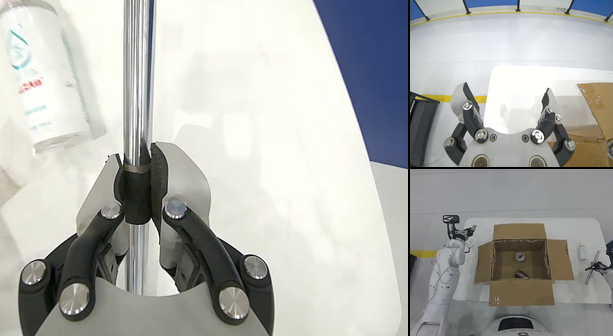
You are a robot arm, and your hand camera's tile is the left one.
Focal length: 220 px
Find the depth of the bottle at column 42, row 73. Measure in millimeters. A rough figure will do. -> 111 millimetres
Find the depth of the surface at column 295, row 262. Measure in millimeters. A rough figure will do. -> 174 millimetres
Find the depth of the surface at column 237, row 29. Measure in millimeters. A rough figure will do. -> 146 millimetres
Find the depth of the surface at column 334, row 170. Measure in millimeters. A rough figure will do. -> 163 millimetres
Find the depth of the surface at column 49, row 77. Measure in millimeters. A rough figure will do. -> 112 millimetres
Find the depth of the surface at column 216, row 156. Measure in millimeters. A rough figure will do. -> 160 millimetres
